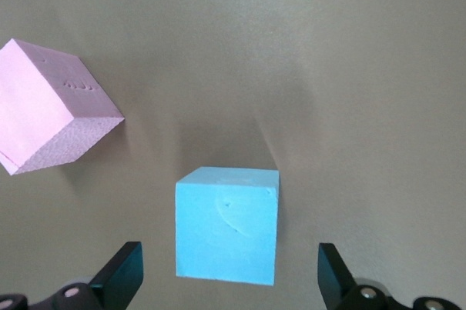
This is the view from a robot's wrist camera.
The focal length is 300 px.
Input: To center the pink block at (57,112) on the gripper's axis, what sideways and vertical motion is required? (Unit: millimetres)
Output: left 107 millimetres; up 82 millimetres
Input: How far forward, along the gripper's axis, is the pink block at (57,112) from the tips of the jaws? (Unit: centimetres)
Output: 2.5 centimetres
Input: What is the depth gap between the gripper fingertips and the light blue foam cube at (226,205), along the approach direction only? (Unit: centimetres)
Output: 1.3 centimetres
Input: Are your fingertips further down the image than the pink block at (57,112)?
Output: yes
